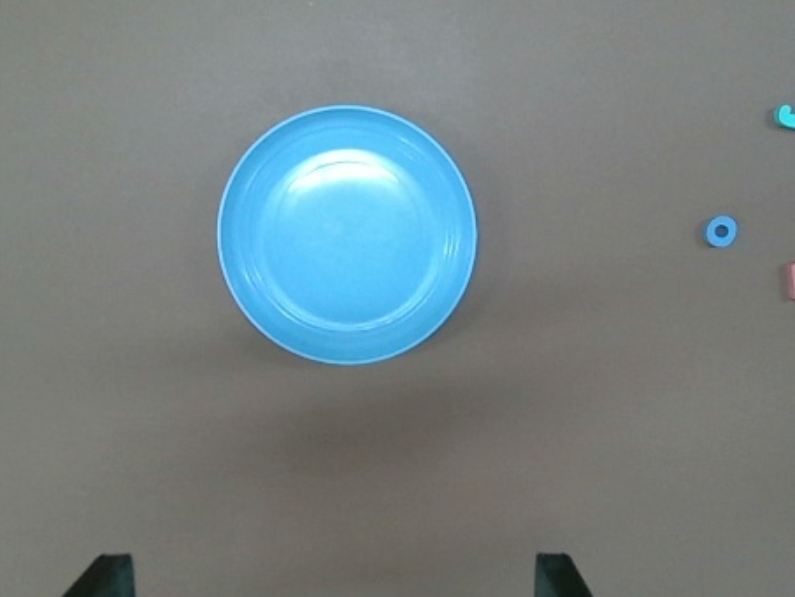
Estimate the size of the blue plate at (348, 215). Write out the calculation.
Real size ≈ 19.7 cm
Edge pixels: (218, 235), (476, 235)
Size in pixels = 476 - 218 = 258 px
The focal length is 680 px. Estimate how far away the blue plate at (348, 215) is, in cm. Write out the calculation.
Depth = focal length × real size / size in pixels = 680 × 19.7 / 258 = 51.9 cm
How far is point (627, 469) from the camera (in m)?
0.584
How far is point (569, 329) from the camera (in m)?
0.561
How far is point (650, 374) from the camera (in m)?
0.570
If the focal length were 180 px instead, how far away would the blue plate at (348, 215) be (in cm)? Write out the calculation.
Depth = focal length × real size / size in pixels = 180 × 19.7 / 258 = 13.7 cm
